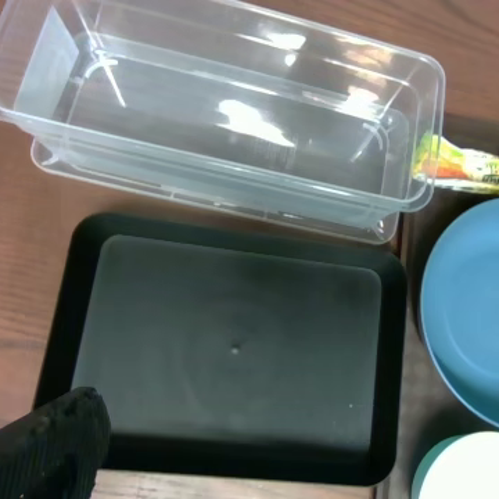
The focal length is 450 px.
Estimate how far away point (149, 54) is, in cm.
41.6
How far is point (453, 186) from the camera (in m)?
0.438
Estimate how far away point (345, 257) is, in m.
0.411
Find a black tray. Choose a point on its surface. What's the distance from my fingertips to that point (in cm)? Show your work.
Where the fingertips would meet: at (311, 409), depth: about 9.5 cm
Black tray: at (228, 330), depth: about 38.4 cm
Forward = object depth - fingertip depth = 38.4 - 9.5 = 28.9 cm
Right of the fingertips: about -7.4 cm
Down from the fingertips: about 3.5 cm
Straight-line distance = sqrt(forward^2 + right^2 + down^2) = sqrt(28.9^2 + (-7.4)^2 + 3.5^2) = 30.0 cm
